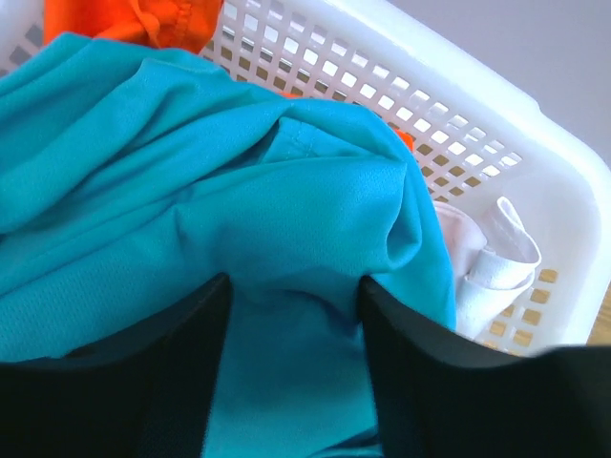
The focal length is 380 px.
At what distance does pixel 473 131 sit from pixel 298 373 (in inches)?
5.07

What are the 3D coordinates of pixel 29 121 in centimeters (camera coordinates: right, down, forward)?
(-9.6, -3.9, 12.7)

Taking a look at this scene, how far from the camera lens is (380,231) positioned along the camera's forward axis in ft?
0.419

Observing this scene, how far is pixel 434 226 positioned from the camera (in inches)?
5.62

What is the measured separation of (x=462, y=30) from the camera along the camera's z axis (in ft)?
0.809

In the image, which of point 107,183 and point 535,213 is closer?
point 107,183

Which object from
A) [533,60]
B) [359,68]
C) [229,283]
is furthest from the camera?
[533,60]

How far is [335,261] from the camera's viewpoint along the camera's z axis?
4.87 inches

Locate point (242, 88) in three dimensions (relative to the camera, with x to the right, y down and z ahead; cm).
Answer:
(-2.4, -5.4, 13.9)

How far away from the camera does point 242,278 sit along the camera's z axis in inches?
5.13

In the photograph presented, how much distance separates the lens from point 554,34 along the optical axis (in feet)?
0.839

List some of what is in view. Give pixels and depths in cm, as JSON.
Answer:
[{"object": "teal t-shirt", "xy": [172, 190], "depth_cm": 12.7}, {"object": "white lattice basket", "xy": [516, 143], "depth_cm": 16.2}]

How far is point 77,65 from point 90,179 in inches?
1.52

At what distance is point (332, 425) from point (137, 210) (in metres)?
0.098

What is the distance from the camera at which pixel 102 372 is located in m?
0.059

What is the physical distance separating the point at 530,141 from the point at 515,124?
1.1cm

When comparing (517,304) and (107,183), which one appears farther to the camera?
(517,304)

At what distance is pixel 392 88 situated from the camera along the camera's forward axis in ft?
0.546
